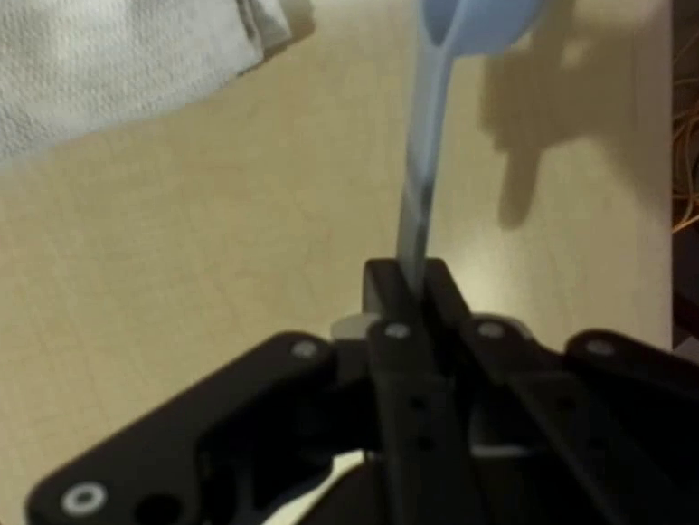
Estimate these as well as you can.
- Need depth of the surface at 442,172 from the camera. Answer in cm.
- 28.8 cm.
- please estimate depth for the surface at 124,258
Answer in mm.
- 265 mm.
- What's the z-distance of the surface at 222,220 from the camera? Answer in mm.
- 269 mm.
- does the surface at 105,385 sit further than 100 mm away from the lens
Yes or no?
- Yes.
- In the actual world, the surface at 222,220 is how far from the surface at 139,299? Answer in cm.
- 4.9 cm.
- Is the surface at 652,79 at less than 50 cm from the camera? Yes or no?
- Yes.
